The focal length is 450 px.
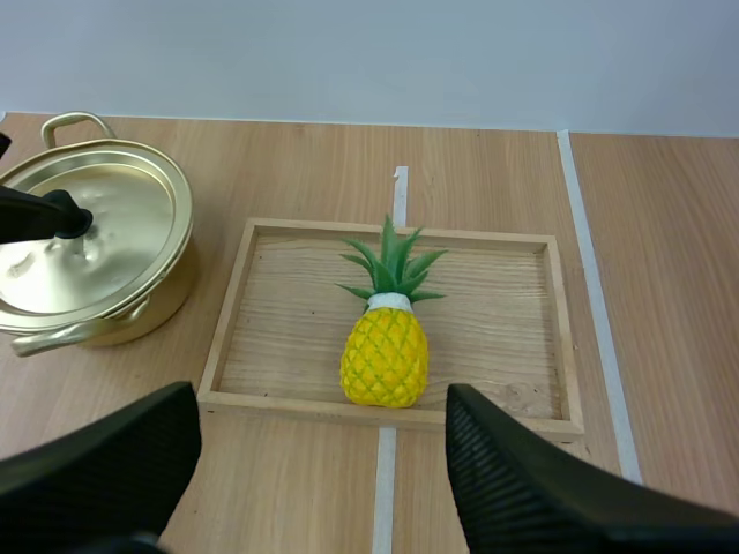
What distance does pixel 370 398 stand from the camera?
0.904ft

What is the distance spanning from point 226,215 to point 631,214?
1.218ft

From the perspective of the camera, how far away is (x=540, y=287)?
360 mm

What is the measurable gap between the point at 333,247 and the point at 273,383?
4.93 inches

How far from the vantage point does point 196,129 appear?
474 mm

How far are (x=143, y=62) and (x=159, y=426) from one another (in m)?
0.448

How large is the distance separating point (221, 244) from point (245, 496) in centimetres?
21.1

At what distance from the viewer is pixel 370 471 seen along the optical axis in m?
0.302

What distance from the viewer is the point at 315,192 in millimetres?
427

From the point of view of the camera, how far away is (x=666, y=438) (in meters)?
0.308

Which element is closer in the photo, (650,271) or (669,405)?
(669,405)

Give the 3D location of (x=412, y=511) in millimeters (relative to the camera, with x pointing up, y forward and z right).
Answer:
(-150, 289, 26)

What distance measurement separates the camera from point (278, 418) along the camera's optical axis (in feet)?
1.053

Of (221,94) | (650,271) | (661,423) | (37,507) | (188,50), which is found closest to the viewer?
(37,507)

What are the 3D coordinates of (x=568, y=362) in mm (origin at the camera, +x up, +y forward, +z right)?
(-57, 312, 138)

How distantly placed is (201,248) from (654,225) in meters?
0.405

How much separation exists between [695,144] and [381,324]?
0.394 m

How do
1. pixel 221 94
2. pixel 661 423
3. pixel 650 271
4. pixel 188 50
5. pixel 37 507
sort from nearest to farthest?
pixel 37 507, pixel 661 423, pixel 650 271, pixel 188 50, pixel 221 94

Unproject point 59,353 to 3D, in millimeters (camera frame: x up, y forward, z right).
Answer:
(-57, 350, -247)

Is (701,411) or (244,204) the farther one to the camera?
(244,204)

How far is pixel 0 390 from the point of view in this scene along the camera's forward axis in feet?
1.102

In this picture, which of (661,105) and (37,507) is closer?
(37,507)

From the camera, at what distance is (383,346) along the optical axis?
27.8 cm
